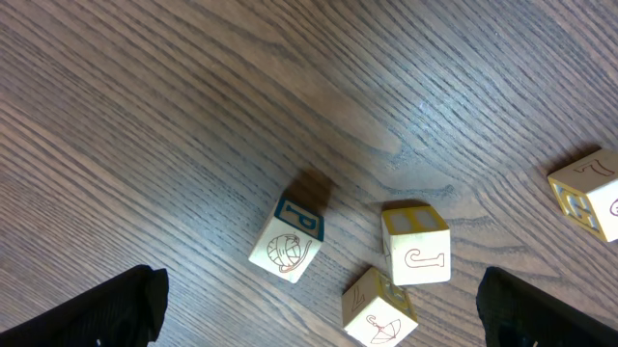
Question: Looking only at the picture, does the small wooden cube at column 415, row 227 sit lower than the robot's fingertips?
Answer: No.

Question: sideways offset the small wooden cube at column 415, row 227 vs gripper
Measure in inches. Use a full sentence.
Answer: The horizontal offset in the image from the tool tip to the small wooden cube at column 415, row 227 is 2 in to the right.

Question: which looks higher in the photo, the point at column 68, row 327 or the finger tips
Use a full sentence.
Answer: In the photo, the finger tips appear higher than the point at column 68, row 327.

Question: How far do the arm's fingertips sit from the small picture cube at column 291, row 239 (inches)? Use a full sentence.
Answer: Distance from the claw tips to the small picture cube at column 291, row 239 is estimated at 3 in.

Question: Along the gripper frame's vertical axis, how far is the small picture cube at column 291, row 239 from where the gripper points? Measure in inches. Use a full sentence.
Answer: The up/down move of the end effector in its own frame that lines it up with the small picture cube at column 291, row 239 is 1 in down.

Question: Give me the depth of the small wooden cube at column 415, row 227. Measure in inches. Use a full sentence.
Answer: The distance from the camera to the small wooden cube at column 415, row 227 is 6 in.

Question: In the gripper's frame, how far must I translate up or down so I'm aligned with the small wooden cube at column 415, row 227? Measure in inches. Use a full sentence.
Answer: The up/down offset of the small wooden cube at column 415, row 227 from the tool axis, in the end effector's frame, is 1 in down.

